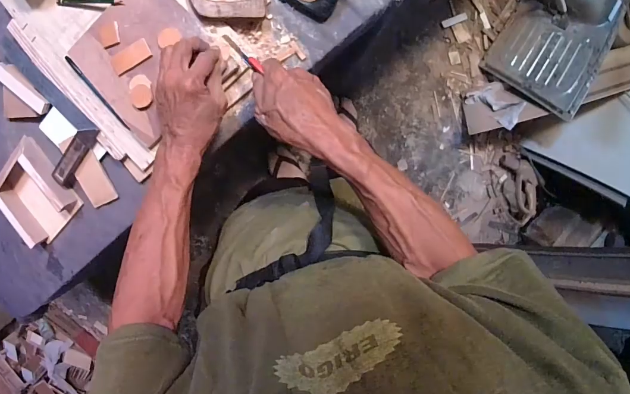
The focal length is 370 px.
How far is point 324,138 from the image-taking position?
0.348 m

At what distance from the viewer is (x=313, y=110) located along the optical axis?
14.00 inches

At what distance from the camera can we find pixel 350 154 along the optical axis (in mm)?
346

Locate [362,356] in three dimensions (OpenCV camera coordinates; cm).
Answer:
(3.5, 10.3, 22.1)

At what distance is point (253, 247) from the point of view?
17.16 inches

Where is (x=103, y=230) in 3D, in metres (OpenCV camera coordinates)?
(-0.333, 0.062, 0.514)

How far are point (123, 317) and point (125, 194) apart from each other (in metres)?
0.250

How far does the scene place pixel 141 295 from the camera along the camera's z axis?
324 mm

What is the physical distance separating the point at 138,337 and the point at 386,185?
26.8 centimetres

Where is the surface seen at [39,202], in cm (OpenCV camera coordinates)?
(-45.3, 2.3, 48.3)

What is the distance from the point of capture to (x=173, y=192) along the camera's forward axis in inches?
14.20

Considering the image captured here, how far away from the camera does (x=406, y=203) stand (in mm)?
343

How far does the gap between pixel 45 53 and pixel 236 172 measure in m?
0.914

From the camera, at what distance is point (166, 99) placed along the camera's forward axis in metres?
0.358

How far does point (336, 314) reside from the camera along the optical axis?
28.0cm
